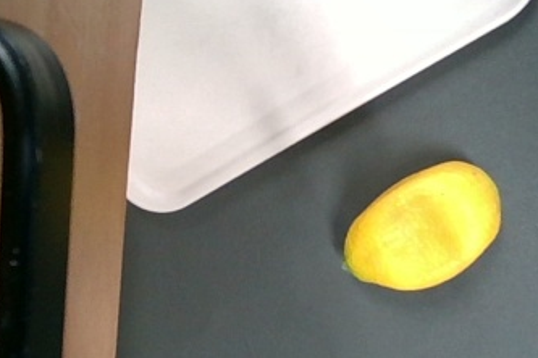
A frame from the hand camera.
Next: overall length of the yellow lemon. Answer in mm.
79 millimeters.
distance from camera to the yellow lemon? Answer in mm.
302 millimeters.
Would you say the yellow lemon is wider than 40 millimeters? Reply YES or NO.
YES.
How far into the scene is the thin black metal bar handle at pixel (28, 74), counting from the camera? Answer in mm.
102 millimeters.
